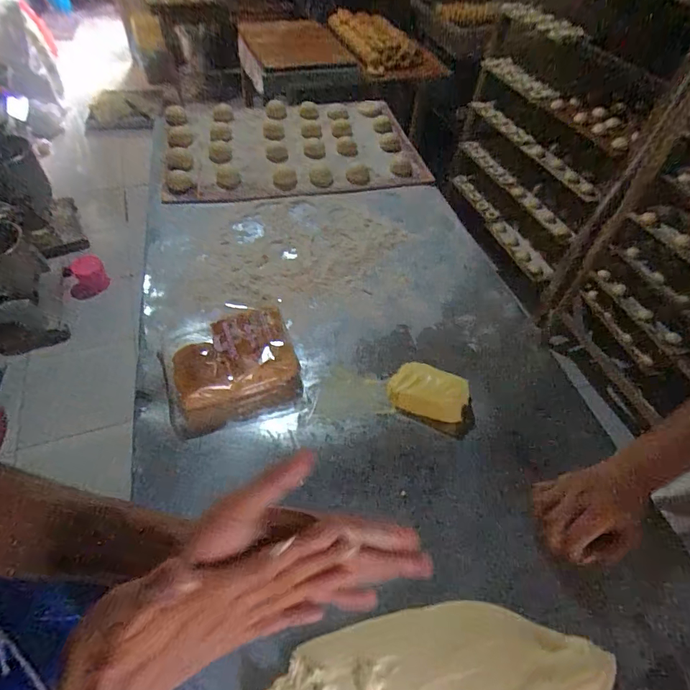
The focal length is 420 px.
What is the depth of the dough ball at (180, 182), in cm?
103.7
